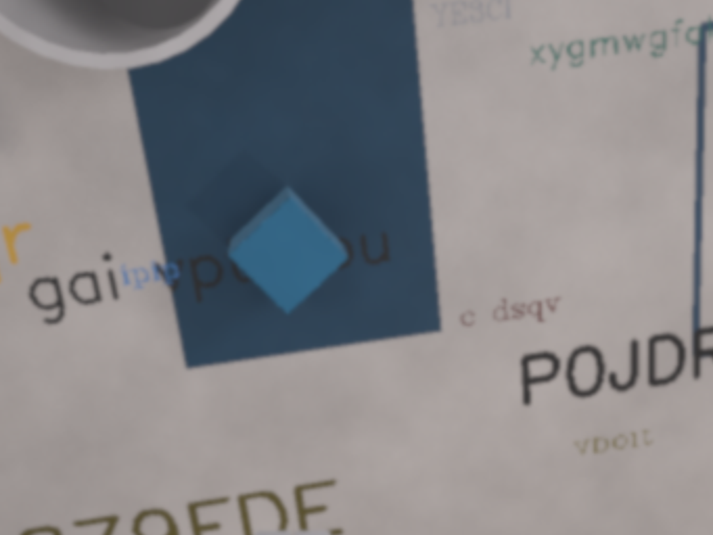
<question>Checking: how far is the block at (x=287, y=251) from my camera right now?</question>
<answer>258mm</answer>
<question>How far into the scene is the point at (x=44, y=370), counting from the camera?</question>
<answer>286mm</answer>
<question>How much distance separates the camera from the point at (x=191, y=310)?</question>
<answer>287mm</answer>
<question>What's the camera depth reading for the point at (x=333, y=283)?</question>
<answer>291mm</answer>
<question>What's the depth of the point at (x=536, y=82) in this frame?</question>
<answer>284mm</answer>
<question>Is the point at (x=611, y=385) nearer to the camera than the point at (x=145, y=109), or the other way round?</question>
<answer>the point at (x=145, y=109)</answer>
